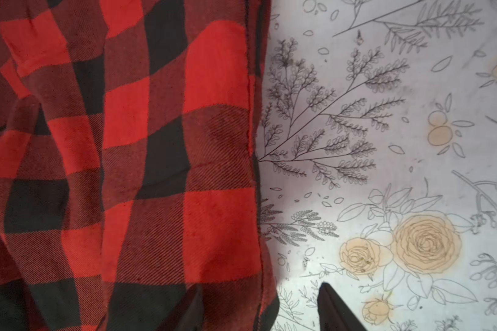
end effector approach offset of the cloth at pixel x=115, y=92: 10.1 centimetres
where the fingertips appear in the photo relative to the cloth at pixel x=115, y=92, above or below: below
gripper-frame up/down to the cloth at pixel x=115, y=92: up: 7.3 centimetres
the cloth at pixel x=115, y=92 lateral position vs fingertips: left: 10.4 centimetres
